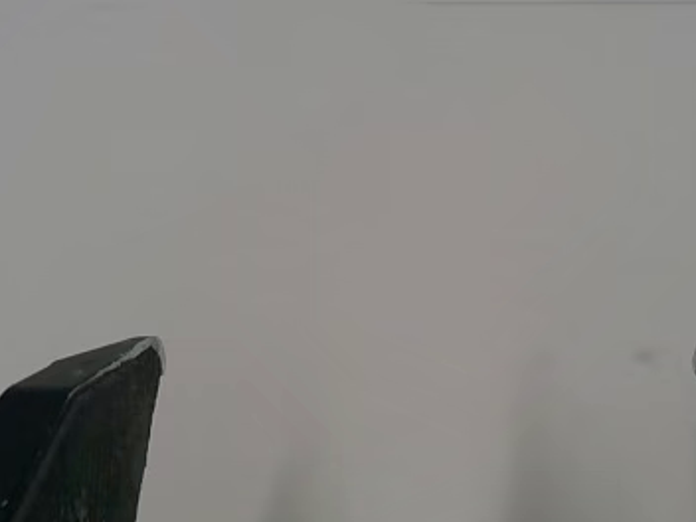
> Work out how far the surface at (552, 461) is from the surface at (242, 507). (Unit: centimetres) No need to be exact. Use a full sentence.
The surface at (552, 461) and the surface at (242, 507) sit about 5 centimetres from each other.
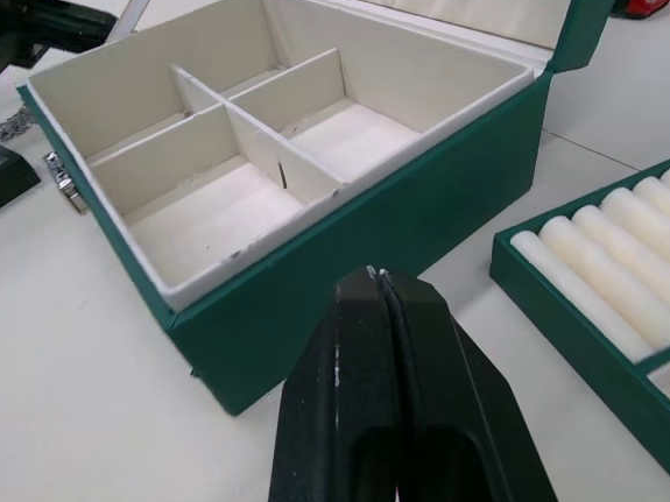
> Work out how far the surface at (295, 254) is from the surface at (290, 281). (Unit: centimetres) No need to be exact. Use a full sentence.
The surface at (295, 254) and the surface at (290, 281) sit about 1 centimetre from each other.
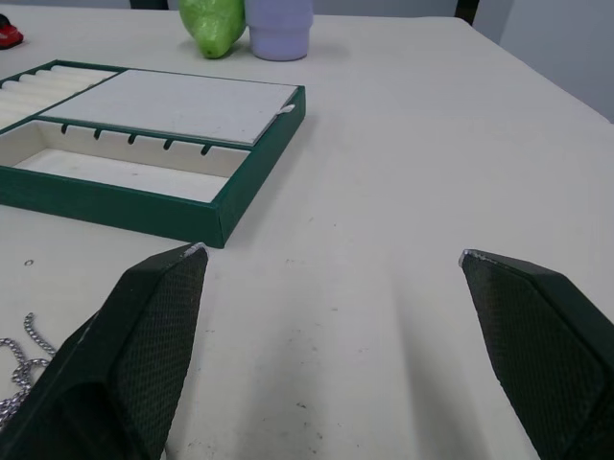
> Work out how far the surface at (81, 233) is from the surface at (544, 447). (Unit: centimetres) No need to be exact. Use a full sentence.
The surface at (81, 233) and the surface at (544, 447) sit about 19 centimetres from each other.
